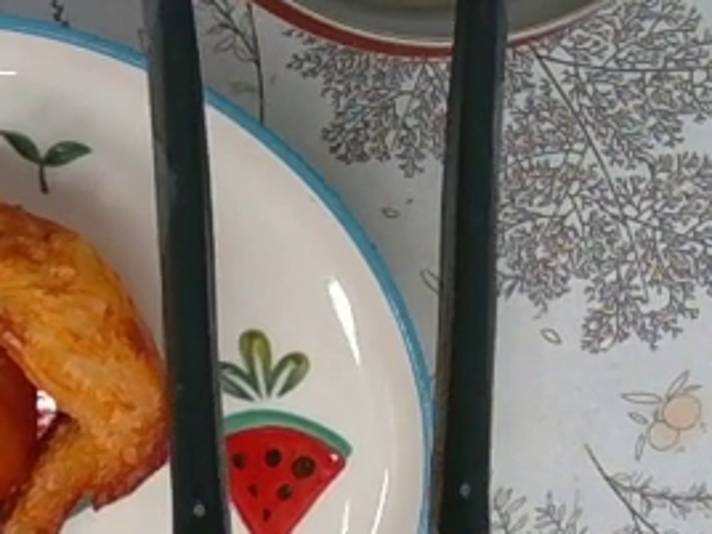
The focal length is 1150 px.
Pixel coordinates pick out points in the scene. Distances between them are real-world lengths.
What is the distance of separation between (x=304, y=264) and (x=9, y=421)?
7.4 centimetres

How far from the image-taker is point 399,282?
0.272 m

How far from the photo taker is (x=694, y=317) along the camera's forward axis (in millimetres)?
281

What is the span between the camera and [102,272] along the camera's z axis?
236 mm

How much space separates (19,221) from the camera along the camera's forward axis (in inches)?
9.13

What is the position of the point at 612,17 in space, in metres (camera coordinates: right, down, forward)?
(0.055, -0.053, 0.258)

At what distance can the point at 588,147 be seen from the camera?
266 millimetres

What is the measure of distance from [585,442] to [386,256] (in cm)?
7.2

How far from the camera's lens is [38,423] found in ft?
0.856

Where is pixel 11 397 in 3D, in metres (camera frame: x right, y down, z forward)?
(-0.077, 0.029, 0.253)

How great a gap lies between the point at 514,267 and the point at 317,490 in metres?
0.071

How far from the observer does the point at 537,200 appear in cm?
26.9

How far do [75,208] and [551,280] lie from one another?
0.363 feet

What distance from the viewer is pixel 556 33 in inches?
10.16

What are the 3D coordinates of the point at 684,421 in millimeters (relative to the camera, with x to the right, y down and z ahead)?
(83, 39, 290)

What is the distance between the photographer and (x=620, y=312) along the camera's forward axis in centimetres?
27.9

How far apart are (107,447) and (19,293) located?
0.041 meters
